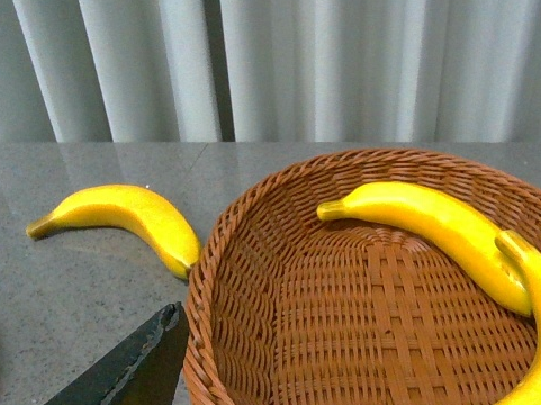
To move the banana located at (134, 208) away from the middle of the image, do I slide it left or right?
left
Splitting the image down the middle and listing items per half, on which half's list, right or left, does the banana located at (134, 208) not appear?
right
